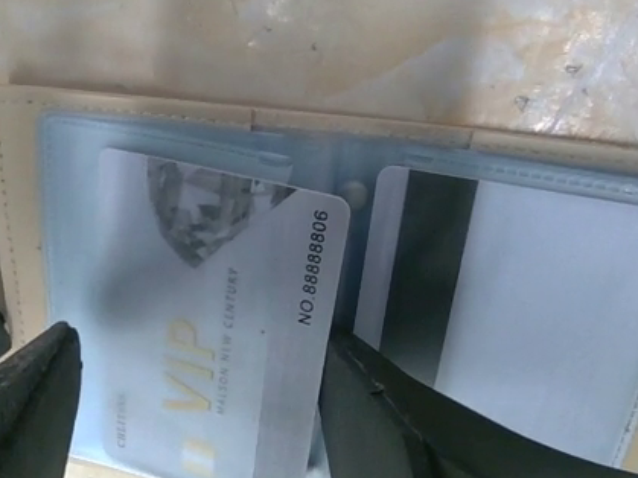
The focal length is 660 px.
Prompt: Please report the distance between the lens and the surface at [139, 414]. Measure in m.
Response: 0.159 metres

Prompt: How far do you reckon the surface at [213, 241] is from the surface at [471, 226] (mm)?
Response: 52 millimetres

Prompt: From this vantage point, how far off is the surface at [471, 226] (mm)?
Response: 139 millimetres

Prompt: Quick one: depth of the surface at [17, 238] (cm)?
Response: 15.4 centimetres

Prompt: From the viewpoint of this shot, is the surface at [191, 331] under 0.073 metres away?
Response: nope

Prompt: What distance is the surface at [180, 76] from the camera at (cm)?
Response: 13.6 centimetres

